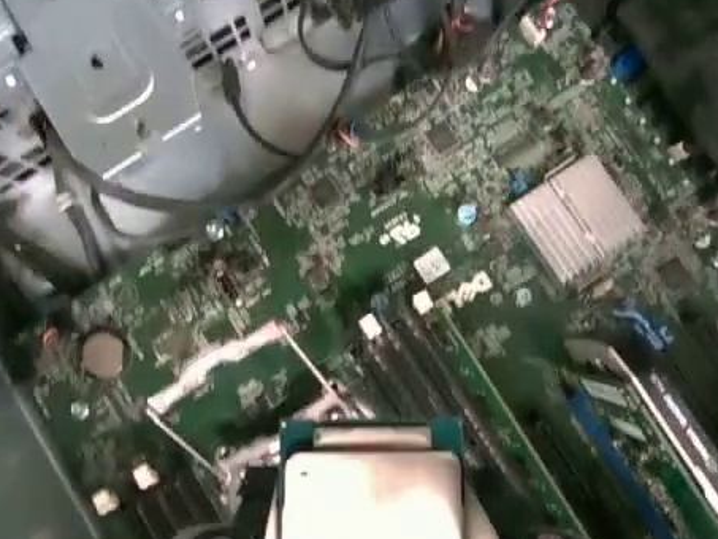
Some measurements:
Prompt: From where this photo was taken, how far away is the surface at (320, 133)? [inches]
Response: The camera is 10.9in from the surface at (320, 133).

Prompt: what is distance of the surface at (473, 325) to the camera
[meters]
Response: It's about 0.284m away.

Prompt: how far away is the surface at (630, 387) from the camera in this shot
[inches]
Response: Looks like 8.4in.

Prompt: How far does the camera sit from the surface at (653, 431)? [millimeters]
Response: Approximately 215mm.

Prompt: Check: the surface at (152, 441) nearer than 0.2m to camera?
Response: no

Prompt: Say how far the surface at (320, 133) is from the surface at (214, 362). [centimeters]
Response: They're about 11.2cm apart.

